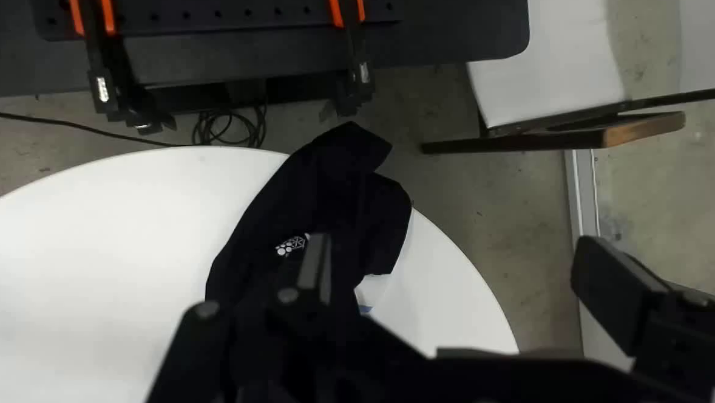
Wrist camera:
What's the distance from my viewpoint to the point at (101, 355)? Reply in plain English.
Roughly 0.5 m from the viewpoint.

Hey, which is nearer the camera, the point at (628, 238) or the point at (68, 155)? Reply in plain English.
It looks like the point at (68, 155) is nearer.

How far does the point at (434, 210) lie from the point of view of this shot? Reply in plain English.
Somewhere near 1.5 m.

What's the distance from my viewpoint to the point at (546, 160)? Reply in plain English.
Around 1.6 m.

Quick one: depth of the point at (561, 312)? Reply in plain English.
About 1.6 m.

